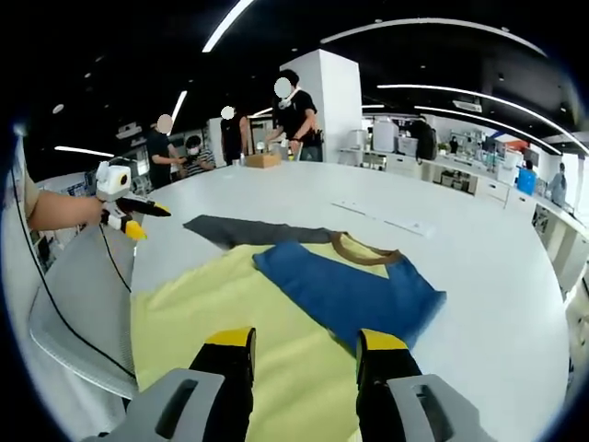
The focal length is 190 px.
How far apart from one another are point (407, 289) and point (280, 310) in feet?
0.595

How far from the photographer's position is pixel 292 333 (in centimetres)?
20.8

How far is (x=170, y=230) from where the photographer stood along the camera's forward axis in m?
0.511

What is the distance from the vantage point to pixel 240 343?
3.13 inches

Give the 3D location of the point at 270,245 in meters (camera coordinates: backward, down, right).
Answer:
(-0.382, 0.017, -0.062)

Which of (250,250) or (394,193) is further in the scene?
(394,193)

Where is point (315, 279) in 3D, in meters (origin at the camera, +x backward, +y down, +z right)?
(-0.287, 0.063, 0.020)

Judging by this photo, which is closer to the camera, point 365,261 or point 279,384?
point 279,384

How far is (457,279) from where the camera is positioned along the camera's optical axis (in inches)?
9.87

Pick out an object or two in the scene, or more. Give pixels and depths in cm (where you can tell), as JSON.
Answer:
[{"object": "grey mesh chair", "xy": [78, 314]}, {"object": "cardboard box", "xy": [264, 161], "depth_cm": 127.5}, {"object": "table", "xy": [479, 268]}]

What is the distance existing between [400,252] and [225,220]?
0.455 metres

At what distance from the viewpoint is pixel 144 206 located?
1.041 feet

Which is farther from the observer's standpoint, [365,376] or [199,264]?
[199,264]

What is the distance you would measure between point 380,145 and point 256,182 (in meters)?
2.058

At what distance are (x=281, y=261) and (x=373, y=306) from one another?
16.7 centimetres

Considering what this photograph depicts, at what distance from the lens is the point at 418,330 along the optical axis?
178mm

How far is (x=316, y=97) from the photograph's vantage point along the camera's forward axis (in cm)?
255.0

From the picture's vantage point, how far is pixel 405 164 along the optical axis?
200.0 centimetres
